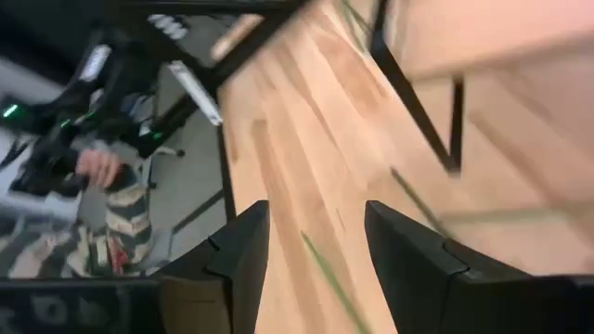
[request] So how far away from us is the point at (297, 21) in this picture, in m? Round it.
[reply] 0.57 m
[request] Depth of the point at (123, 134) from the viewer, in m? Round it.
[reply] 0.70 m
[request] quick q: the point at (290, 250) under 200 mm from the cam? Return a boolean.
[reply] False
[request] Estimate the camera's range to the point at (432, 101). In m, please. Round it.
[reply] 0.33 m
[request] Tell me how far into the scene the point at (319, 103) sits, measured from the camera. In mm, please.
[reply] 443 mm
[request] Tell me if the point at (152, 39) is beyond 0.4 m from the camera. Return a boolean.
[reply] True
